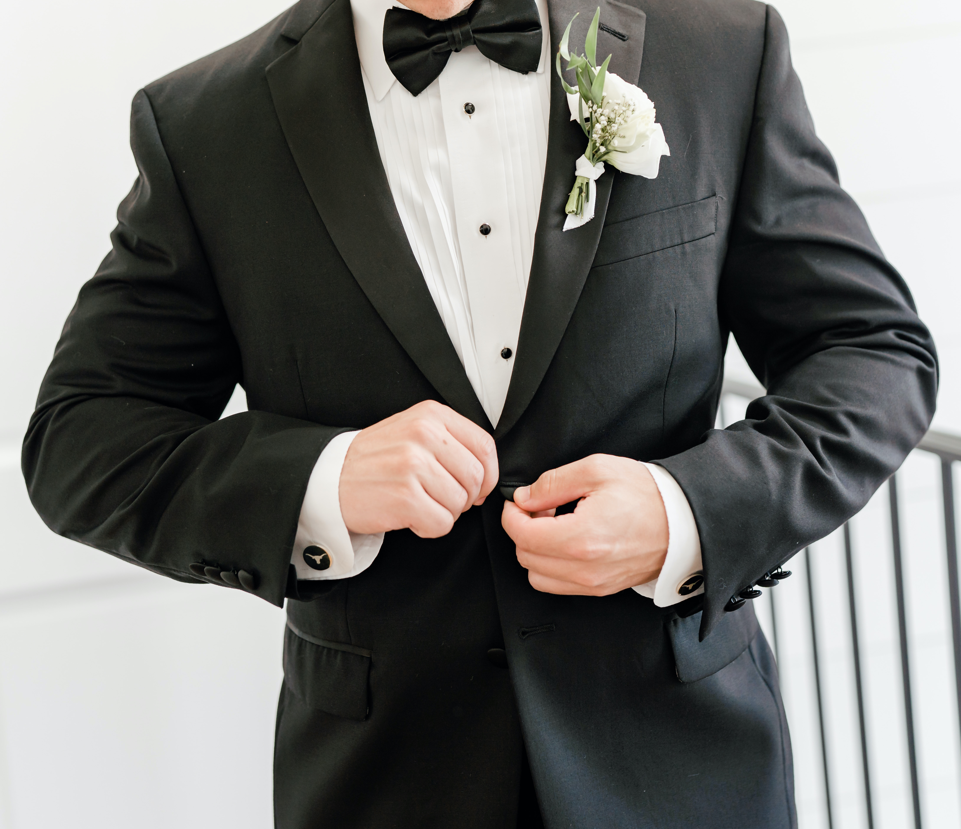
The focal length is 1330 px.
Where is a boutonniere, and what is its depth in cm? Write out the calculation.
Location: (606, 125)
Edges: (593, 217), (599, 6)
Size in pixels = sqrt((599 - 593)**2 + (217 - 6)**2) = 211 px
Actual size ~ 15.3 cm
Distance = focal length * actual size / size in pixels = 1330 * 15.3 / 211 = 96.4 cm
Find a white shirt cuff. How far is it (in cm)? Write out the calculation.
Location: (331, 520)
Edges: (329, 443), (334, 578)
Size in pixels = sqrt((334 - 329)**2 + (578 - 443)**2) = 135 px
Actual size ~ 9.6 cm
Distance = focal length * actual size / size in pixels = 1330 * 9.6 / 135 = 94.6 cm
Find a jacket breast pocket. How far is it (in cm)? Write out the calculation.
Location: (657, 231)
Edges: (597, 251), (717, 212)
Size in pixels = sqrt((717 - 597)**2 + (251 - 212)**2) = 126 px
Actual size ~ 9.5 cm
Distance = focal length * actual size / size in pixels = 1330 * 9.5 / 126 = 100.3 cm
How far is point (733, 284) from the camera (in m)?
1.056
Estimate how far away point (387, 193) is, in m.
1.002
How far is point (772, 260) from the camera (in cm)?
103.3
